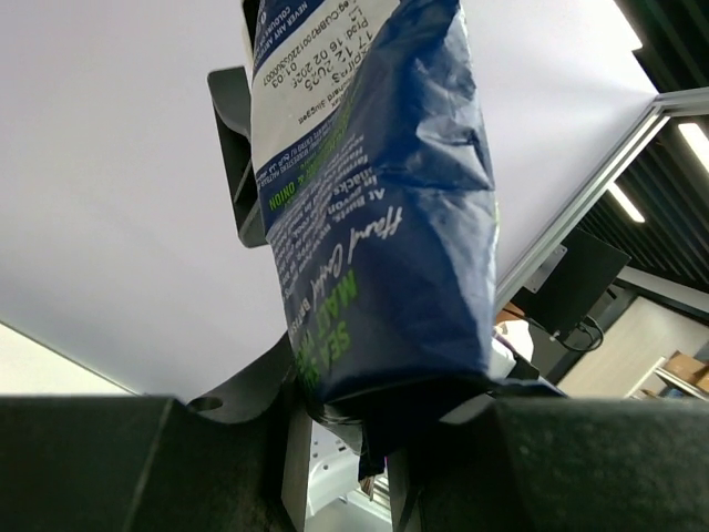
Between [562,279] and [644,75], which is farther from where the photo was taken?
[562,279]

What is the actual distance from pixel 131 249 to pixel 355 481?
47.0 centimetres

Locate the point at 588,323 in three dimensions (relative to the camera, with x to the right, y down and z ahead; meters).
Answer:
(0.497, 0.113, 0.916)

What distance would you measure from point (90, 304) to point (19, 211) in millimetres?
163

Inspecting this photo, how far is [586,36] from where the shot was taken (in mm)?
699

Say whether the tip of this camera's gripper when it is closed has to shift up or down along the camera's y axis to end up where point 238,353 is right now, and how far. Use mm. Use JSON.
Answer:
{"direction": "down", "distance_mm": 123}

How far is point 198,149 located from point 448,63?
637mm

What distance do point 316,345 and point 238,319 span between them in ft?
2.210

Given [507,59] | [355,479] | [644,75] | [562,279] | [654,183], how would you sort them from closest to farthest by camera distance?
[355,479] < [507,59] < [644,75] < [562,279] < [654,183]

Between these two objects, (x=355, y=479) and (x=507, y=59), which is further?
(x=507, y=59)

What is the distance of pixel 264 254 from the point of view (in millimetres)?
705

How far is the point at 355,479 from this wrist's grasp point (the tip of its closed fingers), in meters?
0.380

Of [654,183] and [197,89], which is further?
[654,183]

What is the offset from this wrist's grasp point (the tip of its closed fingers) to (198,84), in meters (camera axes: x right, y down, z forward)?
(-0.226, -0.288, 0.472)

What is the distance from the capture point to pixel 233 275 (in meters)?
0.702

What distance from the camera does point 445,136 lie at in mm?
71

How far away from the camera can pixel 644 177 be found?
3.180m

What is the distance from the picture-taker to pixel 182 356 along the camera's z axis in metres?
0.718

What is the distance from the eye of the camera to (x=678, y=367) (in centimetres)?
439.5

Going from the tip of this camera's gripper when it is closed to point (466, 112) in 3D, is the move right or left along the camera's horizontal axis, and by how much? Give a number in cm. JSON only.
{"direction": "right", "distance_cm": 2.1}

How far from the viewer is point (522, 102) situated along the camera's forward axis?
708mm

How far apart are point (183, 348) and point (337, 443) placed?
0.370m

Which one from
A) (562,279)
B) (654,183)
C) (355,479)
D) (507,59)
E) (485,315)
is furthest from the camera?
(654,183)

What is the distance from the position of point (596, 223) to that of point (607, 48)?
387.8 cm

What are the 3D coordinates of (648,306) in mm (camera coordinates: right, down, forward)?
(3397, 423, 4965)

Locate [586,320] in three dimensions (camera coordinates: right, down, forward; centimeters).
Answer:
(49.5, 10.9, 92.1)

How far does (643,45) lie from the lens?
2.130 m
